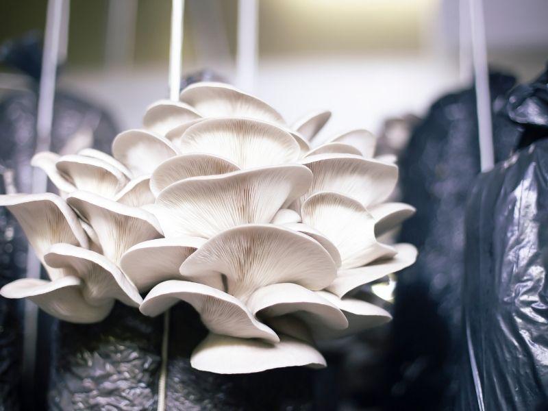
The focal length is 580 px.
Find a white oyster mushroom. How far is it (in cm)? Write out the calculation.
Pixel: (261, 259)
Endpoints: (185, 259), (333, 262)
Span in the image = sqrt((333 - 185)^2 + (262 - 259)^2) = 148 px
Physical span ≈ 8.5 cm
Distance from the camera = focal length * physical span / span in the image = 580 * 8.5 / 148 = 33.3 cm
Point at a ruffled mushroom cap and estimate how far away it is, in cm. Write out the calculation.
Pixel: (228, 200)
Endpoints: (157, 216), (310, 179)
Span in the image = sqrt((310 - 157)^2 + (216 - 179)^2) = 157 px
Physical span ≈ 9.2 cm
Distance from the camera = focal length * physical span / span in the image = 580 * 9.2 / 157 = 34.0 cm
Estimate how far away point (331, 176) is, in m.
0.38
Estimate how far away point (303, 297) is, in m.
0.33
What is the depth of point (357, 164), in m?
0.37
